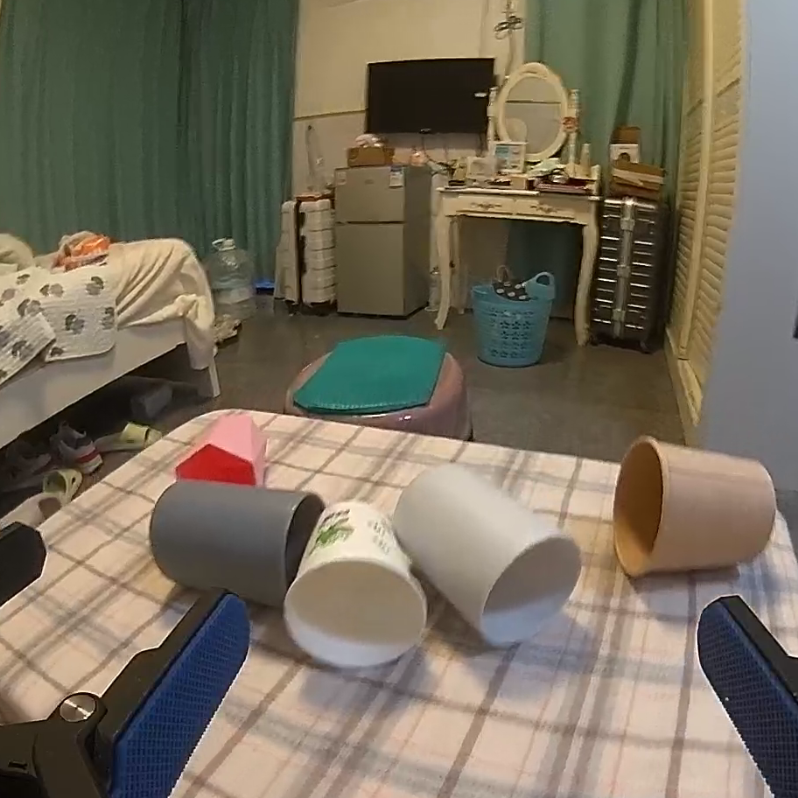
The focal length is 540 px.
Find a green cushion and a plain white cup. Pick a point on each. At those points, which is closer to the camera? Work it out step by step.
Green cushion: at (372, 374), depth ~ 77.7 cm
Plain white cup: at (503, 563), depth ~ 25.9 cm
Depths: 25.9 < 77.7
Closer: plain white cup
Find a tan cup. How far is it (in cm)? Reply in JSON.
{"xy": [688, 507], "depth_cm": 30.0}
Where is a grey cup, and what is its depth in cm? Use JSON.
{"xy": [216, 535], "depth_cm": 27.6}
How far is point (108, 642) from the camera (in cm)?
25.9
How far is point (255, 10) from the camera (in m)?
2.500
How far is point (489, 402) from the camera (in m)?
1.920
